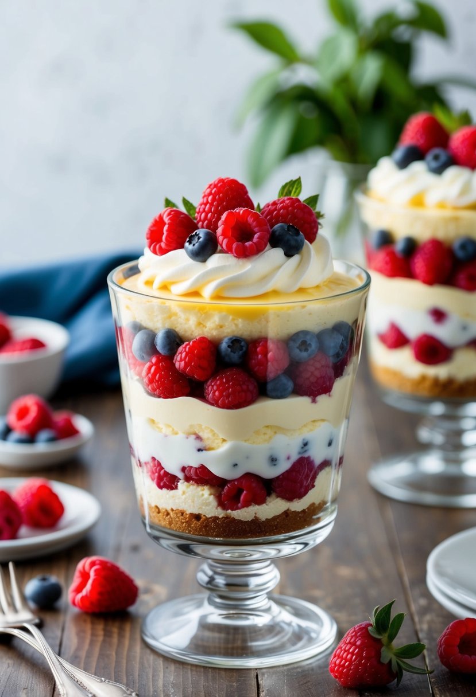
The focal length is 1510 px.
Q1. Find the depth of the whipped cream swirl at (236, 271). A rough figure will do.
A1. approximately 536 mm

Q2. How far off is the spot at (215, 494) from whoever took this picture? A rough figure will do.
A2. approximately 544 mm

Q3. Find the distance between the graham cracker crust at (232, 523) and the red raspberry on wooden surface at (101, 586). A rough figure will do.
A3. approximately 81 mm

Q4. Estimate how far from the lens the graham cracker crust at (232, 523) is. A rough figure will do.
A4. approximately 545 mm

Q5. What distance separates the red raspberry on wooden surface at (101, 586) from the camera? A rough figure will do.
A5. approximately 598 mm

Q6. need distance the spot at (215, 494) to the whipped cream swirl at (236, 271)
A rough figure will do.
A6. approximately 81 mm

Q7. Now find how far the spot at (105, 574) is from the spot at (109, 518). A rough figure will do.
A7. approximately 101 mm

